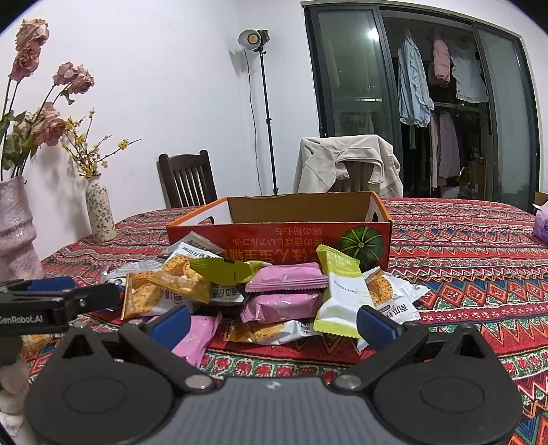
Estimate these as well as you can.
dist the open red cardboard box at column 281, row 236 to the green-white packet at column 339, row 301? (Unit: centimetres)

15.8 cm

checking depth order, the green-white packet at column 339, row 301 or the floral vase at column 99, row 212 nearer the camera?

The green-white packet

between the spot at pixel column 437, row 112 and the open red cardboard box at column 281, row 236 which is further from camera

The spot at pixel column 437, row 112

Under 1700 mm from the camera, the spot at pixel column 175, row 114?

Yes

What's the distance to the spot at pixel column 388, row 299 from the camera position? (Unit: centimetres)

21.5 cm

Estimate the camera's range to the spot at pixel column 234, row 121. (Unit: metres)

1.636 m

